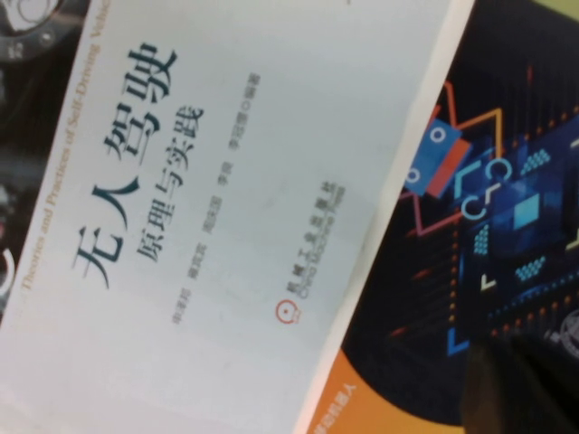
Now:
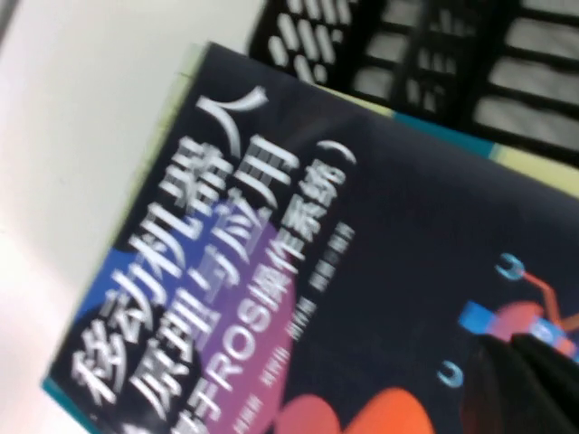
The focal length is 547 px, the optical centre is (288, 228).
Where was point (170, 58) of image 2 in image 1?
out of view
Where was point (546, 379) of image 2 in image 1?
on the gripper
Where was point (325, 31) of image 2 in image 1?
out of view
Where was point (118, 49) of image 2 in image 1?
out of view
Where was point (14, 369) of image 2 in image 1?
out of view
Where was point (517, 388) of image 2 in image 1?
on the gripper
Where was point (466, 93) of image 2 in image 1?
out of view
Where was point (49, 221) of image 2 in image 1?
out of view
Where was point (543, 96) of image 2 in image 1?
out of view
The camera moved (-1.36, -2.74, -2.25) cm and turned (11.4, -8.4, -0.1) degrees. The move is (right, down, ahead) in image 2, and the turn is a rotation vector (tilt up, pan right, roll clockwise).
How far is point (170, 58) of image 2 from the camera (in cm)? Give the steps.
Same point in image 1: out of view, so can't triangulate
Estimated depth: about 42.8 cm
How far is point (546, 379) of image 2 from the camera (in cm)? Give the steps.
Same point in image 1: it moves with the camera, so can't triangulate
Estimated depth: about 9.6 cm
